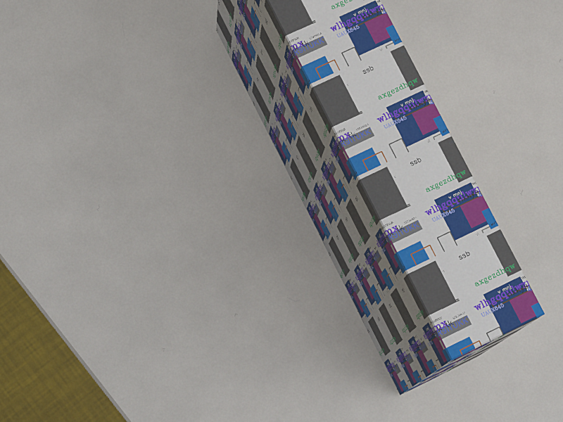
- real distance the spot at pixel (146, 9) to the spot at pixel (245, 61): 10.0 centimetres.
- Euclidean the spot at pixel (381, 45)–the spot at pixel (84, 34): 28.7 centimetres.
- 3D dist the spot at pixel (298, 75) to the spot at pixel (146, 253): 22.4 centimetres.
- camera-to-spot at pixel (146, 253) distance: 106.1 centimetres.
